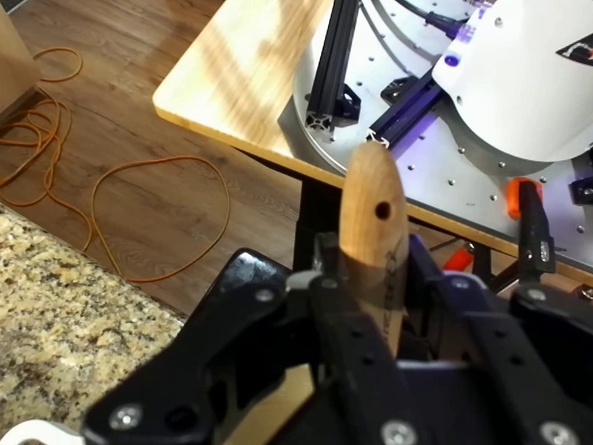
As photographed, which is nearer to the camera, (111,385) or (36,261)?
(111,385)

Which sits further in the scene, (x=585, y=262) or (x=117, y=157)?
(x=117, y=157)

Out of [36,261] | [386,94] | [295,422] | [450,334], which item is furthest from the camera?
[386,94]

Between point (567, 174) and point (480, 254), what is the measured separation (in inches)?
4.41

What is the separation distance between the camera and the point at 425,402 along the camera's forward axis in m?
0.07

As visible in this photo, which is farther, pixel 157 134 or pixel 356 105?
pixel 157 134

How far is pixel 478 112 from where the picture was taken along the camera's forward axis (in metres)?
0.41

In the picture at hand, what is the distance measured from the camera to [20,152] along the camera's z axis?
4.745 feet

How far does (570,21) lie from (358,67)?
209 mm

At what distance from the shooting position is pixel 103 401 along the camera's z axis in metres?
0.08

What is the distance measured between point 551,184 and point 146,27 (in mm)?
1697

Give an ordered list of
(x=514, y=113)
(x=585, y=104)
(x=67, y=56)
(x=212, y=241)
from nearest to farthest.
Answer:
(x=585, y=104) < (x=514, y=113) < (x=212, y=241) < (x=67, y=56)

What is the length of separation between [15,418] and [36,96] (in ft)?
4.89

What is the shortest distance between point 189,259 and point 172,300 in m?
0.13

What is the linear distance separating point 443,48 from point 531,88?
0.16 meters

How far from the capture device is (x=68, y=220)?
1.35m

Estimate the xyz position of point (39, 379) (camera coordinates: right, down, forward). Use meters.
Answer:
(-0.210, 0.128, 0.367)

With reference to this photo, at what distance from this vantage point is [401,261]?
0.519ft

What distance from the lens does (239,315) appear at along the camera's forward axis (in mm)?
111

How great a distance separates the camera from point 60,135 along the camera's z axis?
148.4cm

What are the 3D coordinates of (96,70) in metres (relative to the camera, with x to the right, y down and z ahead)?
(-0.720, -0.549, 1.623)

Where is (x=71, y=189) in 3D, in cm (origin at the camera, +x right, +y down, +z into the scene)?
(-69.6, -10.3, 139.5)

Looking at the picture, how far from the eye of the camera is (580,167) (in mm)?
438
